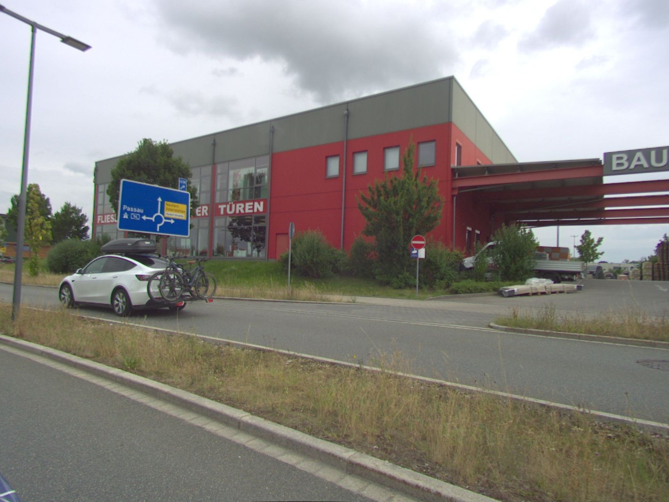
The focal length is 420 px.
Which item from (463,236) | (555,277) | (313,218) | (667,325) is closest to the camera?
(667,325)

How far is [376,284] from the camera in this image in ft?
69.3

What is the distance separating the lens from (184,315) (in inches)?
433

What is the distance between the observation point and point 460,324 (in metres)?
9.79

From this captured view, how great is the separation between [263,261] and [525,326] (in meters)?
24.8

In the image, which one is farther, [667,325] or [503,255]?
[503,255]

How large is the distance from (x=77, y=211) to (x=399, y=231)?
173 ft

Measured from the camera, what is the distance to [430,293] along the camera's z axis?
1937cm

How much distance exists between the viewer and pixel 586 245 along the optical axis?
56.0m

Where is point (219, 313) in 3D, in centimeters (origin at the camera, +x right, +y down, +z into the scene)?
(-320, 171, 1142)

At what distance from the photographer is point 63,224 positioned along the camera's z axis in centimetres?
5309

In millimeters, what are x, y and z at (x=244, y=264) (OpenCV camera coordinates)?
(-6586, 967, 29982)

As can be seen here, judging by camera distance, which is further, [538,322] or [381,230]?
[381,230]

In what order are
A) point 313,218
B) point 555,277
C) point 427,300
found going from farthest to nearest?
point 313,218 > point 555,277 > point 427,300

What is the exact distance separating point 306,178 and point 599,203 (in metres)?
20.0

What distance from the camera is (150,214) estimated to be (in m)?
19.6

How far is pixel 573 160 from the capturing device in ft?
70.8

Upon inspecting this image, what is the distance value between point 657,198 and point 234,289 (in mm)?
29056

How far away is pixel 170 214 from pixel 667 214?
3445cm

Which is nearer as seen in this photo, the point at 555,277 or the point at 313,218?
the point at 555,277

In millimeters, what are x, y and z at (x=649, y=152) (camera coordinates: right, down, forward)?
(14232, -4344, 20055)

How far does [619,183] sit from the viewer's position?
81.5 feet

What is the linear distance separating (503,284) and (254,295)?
11.4 metres
